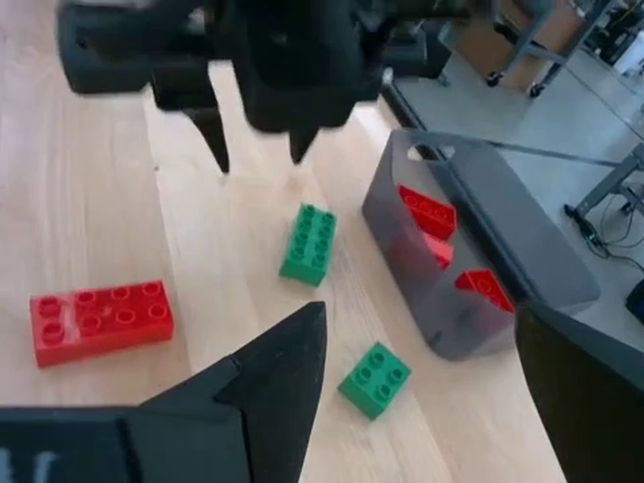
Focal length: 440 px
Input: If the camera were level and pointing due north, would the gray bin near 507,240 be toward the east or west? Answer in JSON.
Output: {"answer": "east"}
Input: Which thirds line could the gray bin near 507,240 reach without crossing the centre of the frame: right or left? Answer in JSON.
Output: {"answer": "right"}
